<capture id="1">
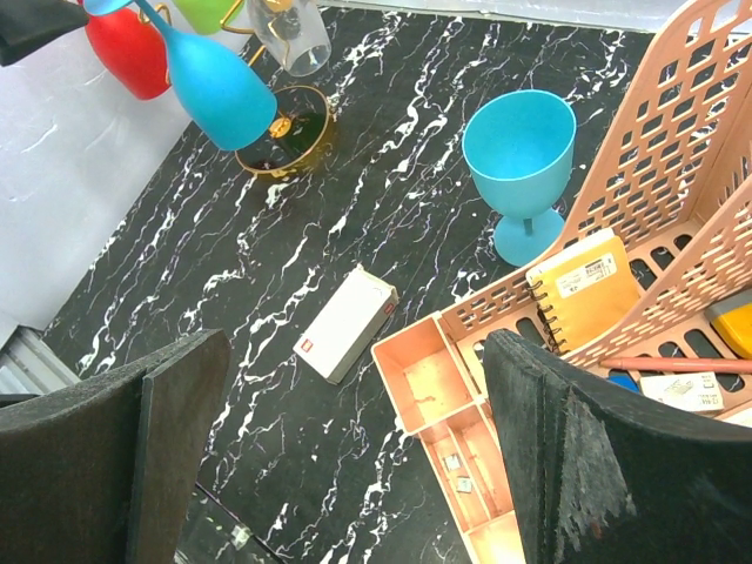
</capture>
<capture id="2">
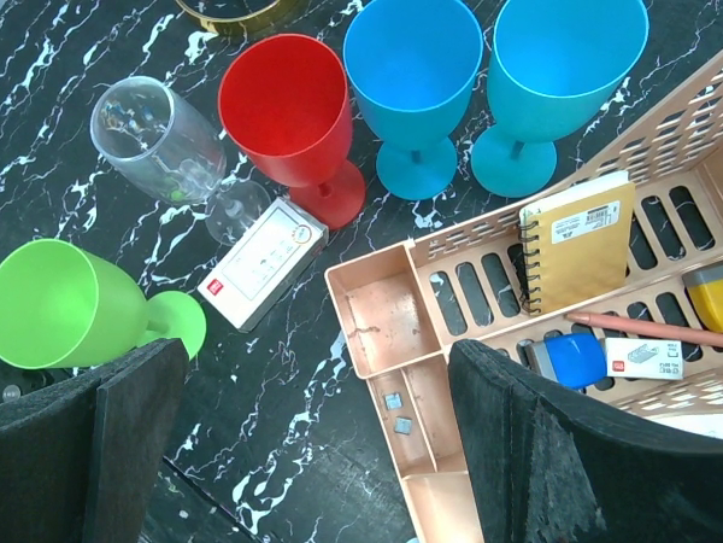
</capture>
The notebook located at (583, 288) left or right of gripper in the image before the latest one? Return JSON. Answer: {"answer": "right"}
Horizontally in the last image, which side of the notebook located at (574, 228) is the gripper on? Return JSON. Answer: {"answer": "left"}
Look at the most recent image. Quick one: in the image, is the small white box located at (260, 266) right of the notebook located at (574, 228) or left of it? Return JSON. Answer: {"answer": "left"}
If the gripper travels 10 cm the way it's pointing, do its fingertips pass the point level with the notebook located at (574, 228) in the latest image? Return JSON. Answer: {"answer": false}
